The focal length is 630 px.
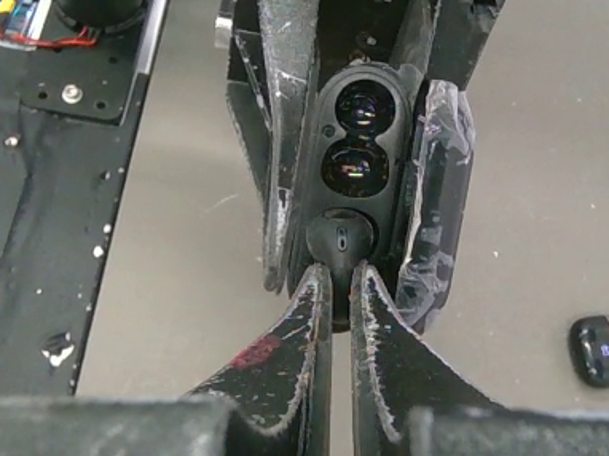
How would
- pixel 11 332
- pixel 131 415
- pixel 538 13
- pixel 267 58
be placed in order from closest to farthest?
pixel 131 415, pixel 267 58, pixel 11 332, pixel 538 13

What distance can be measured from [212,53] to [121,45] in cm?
6.9

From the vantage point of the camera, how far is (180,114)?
0.48 metres

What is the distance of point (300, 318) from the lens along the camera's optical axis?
0.11 meters

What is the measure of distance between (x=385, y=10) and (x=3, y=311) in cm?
33.4

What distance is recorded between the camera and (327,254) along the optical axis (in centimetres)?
15.2

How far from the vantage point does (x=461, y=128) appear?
133mm

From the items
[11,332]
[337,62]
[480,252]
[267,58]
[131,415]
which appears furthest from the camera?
[480,252]

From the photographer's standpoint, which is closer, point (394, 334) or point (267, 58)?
point (394, 334)

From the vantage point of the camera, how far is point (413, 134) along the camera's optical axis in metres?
0.15

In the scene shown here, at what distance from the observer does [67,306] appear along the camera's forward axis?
42.1 centimetres

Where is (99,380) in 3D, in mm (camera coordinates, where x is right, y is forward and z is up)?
(-128, 412, -96)

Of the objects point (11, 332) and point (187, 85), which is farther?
point (187, 85)

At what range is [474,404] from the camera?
0.07 metres

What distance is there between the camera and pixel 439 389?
0.262ft

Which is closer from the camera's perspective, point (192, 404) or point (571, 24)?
point (192, 404)

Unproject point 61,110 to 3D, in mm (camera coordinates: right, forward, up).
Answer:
(-172, 458, 84)

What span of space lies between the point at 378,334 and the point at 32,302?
368 mm

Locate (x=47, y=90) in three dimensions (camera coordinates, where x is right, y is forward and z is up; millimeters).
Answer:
(-184, 461, 100)

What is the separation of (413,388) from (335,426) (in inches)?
0.47

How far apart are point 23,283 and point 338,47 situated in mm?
310

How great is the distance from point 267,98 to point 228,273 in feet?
0.91

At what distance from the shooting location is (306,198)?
0.16m
